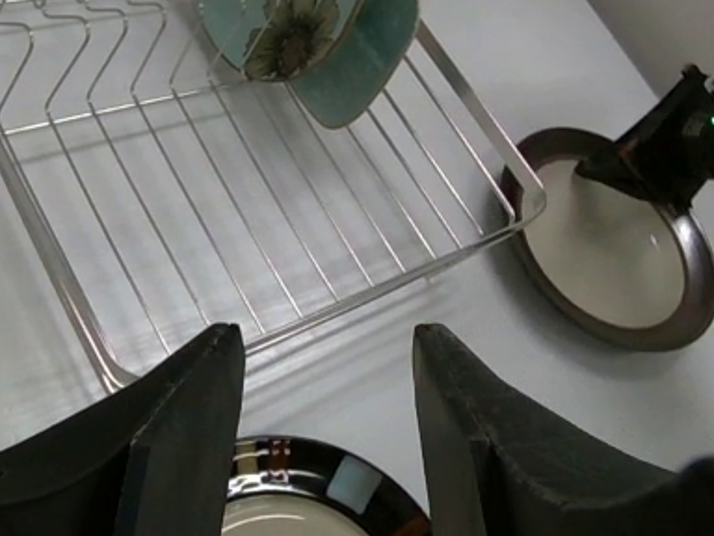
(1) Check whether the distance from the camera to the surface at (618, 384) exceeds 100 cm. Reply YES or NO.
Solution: NO
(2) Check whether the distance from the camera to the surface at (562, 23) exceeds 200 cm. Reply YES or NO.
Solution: NO
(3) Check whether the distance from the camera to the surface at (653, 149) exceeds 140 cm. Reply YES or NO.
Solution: NO
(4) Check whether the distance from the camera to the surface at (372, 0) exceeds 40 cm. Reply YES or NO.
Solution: YES
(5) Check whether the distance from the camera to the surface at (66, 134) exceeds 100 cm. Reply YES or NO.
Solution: NO
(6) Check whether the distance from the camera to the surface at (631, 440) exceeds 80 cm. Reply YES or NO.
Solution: NO
